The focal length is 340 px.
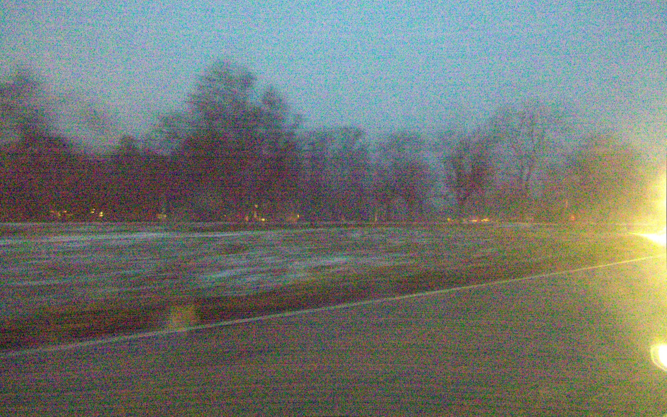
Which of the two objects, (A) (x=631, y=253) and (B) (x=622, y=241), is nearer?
(A) (x=631, y=253)

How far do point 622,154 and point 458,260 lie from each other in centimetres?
3282

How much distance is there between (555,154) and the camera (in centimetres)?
3101

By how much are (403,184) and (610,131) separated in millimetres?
18766

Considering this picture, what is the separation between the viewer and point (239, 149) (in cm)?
2144

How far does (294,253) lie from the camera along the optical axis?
32.4ft

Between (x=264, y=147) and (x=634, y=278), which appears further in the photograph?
(x=264, y=147)

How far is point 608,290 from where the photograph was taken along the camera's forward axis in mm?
6581

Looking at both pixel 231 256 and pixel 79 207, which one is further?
pixel 79 207

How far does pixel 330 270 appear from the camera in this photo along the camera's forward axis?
24.3 ft

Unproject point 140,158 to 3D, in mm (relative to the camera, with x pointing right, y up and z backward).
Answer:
(-16189, 4184, -28307)

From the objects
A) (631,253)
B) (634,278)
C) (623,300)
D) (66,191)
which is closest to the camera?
(623,300)

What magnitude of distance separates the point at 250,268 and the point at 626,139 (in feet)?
124

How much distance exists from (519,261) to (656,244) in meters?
10.4

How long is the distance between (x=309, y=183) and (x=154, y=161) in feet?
42.8

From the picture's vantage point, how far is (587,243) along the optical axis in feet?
46.1

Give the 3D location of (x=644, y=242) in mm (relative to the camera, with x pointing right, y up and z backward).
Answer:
(13667, -1351, -15163)

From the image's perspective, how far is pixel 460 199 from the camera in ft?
103

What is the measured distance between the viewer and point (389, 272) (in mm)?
7586

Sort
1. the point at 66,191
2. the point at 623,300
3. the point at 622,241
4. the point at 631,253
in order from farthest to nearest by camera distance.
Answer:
the point at 66,191 → the point at 622,241 → the point at 631,253 → the point at 623,300

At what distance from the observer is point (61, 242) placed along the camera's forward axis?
37.9 feet

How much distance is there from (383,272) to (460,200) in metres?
26.1

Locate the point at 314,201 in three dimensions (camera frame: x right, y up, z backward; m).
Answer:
(-1.88, 0.82, -29.92)
